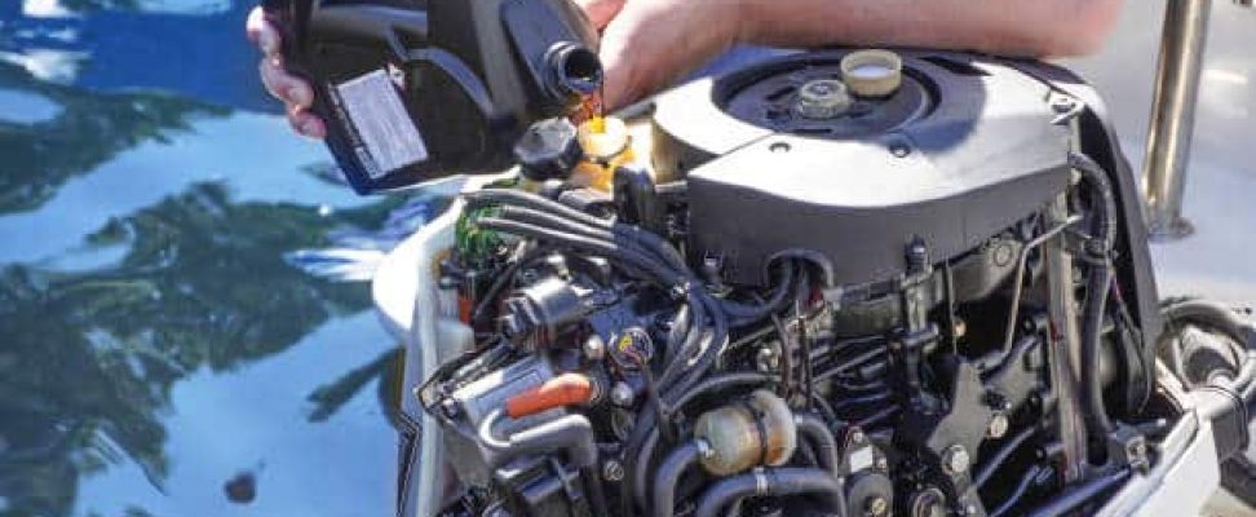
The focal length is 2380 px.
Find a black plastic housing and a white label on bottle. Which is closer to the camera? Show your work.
Black plastic housing: pixel (861, 163), depth ≈ 182.5 cm
White label on bottle: pixel (381, 124), depth ≈ 207.6 cm
Comparison: 182.5 < 207.6
Closer to the camera: black plastic housing
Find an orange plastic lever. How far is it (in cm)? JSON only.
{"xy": [551, 396], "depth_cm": 172.6}
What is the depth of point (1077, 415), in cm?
200.2
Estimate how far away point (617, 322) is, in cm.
178.1
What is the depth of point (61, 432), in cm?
259.5
